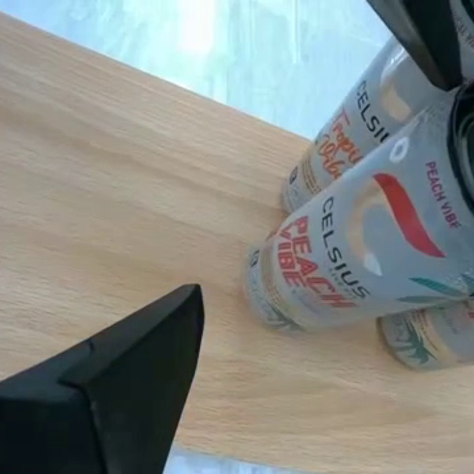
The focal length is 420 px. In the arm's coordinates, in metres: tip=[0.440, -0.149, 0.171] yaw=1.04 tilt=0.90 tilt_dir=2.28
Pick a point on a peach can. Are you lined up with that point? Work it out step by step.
Peach can: at (406, 224)
Where the gripper would land if lowered straight down: (224, 379)
Offset right in the image: about 0.024 m
Offset up in the image: about 0.029 m
Image right, in the arm's axes = (cos(yaw), sin(yaw)) = (cos(1.04), sin(1.04)) = (0.506, 0.862)
Image up, in the arm's axes = (-sin(yaw), cos(yaw)) = (-0.862, 0.506)
Move = offset right * image right + offset up * image up = 0.024 * (0.506, 0.862) + 0.029 * (-0.862, 0.506) = (-0.013, 0.035) m
New position = tip + move = (0.440, -0.149) + (-0.013, 0.035) = (0.427, -0.114) m
Distance to move = sqrt((-0.013)^2 + 0.035^2) = 0.037 m
Lined up (within 0.02 m)? 0.037 >= 0.02, so no
